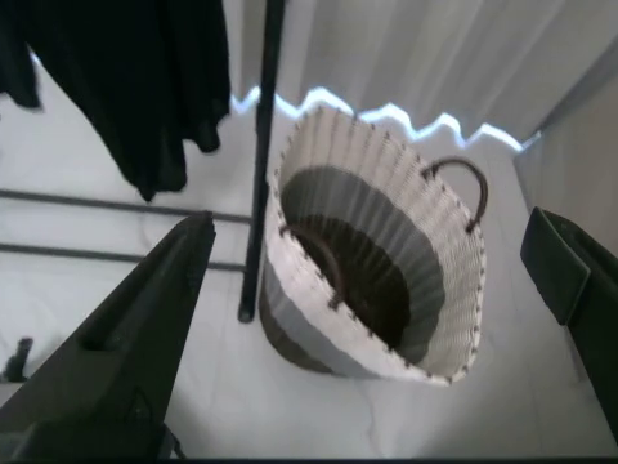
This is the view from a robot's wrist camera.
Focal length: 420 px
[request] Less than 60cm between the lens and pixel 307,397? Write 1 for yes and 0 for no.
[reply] 0
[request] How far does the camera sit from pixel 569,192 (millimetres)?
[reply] Looks like 1199mm.
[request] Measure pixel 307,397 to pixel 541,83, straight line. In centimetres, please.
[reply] 117.2cm
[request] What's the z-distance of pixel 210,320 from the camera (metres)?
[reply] I'd say 0.993m.
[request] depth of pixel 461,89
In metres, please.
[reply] Looks like 1.322m.
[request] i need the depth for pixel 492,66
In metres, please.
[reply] Its depth is about 1.228m.
